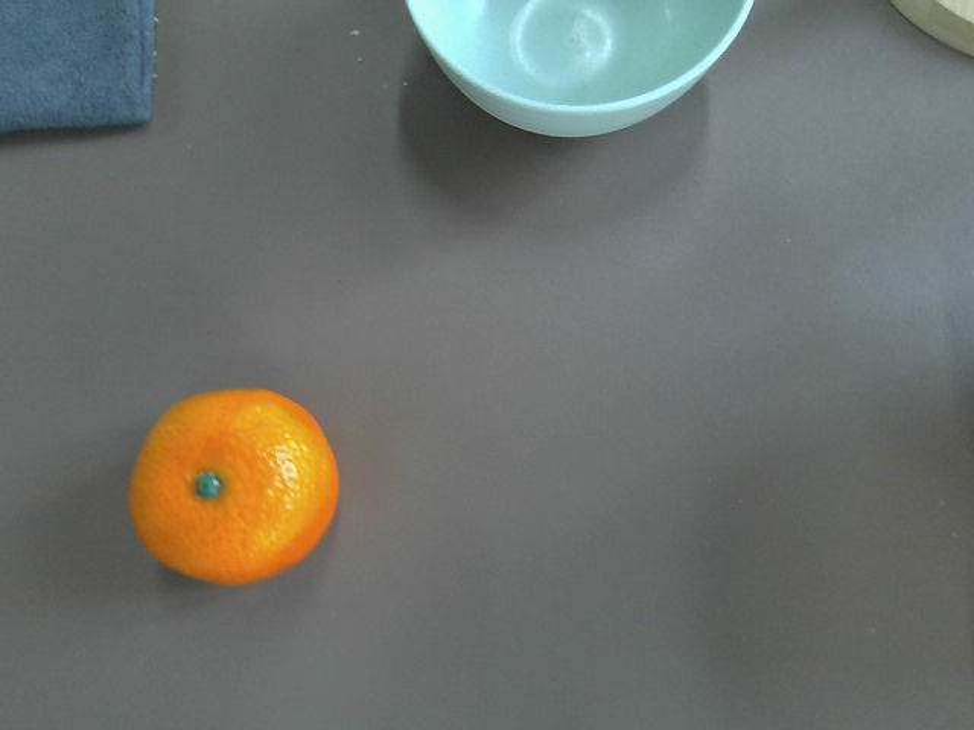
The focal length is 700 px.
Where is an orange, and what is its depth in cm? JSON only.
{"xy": [235, 478], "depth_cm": 23.7}
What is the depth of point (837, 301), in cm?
29.3
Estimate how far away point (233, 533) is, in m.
0.23
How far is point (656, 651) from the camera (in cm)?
27.3
